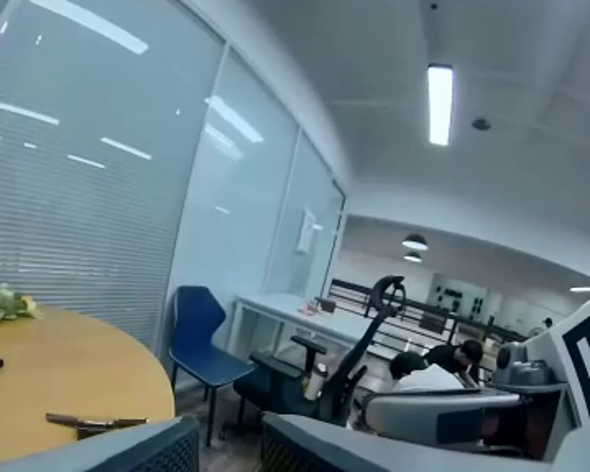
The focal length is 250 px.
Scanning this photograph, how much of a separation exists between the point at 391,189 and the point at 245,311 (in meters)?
3.061

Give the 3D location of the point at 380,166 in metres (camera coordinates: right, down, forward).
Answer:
(1.348, -1.090, 4.062)

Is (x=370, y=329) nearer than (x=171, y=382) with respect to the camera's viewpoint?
Yes

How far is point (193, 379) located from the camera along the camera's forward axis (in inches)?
57.33

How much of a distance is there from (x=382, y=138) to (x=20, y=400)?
4.712 m

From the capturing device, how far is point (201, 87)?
1.310 meters

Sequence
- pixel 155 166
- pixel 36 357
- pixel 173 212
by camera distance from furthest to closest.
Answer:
pixel 173 212 → pixel 155 166 → pixel 36 357

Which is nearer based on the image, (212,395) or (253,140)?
(212,395)

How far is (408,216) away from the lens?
378.6 centimetres

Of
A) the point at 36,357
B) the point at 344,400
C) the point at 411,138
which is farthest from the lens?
the point at 411,138

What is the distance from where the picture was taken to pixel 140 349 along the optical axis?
0.552 metres

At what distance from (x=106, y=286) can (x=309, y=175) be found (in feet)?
7.408

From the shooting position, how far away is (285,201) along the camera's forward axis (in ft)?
7.590

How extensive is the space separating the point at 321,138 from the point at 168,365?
266.4 cm

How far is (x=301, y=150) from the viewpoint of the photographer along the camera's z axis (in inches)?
98.00

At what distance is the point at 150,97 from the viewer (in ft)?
3.379

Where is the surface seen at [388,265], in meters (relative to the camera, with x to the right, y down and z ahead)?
(2.096, 0.603, 5.653)

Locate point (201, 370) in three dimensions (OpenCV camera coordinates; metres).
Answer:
(-0.464, 0.700, 1.096)

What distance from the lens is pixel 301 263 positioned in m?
2.865

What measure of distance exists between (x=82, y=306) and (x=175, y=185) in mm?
779

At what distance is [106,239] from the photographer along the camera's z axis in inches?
35.33

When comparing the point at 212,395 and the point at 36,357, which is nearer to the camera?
the point at 36,357

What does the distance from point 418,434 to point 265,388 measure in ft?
3.665
